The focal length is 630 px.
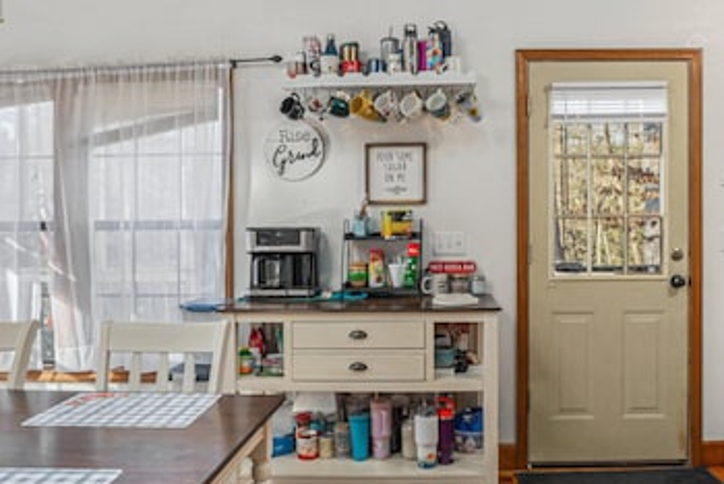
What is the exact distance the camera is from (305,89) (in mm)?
3133

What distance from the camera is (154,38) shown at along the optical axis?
331 cm

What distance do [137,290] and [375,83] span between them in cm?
158

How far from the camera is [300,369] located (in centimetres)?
275

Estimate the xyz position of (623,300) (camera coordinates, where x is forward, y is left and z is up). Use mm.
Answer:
(3027, -1312, -291)

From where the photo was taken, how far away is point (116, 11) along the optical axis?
3.34 meters

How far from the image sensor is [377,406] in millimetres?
2839

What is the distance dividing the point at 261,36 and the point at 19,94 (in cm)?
127

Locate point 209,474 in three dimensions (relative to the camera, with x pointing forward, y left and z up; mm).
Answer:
(1313, 293, -458)

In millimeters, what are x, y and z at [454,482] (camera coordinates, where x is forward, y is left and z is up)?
(2680, -401, -1011)

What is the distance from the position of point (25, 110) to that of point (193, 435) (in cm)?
252

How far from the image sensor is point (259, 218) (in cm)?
328

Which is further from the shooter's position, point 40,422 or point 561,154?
point 561,154

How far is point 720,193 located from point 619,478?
148 centimetres

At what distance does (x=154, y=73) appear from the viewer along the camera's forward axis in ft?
10.7

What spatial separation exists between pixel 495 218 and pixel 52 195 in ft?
7.39

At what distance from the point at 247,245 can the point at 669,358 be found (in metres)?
2.18

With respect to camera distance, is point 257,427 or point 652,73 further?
point 652,73

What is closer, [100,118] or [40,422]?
[40,422]

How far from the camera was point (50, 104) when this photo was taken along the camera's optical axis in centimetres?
336

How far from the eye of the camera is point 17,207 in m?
3.41
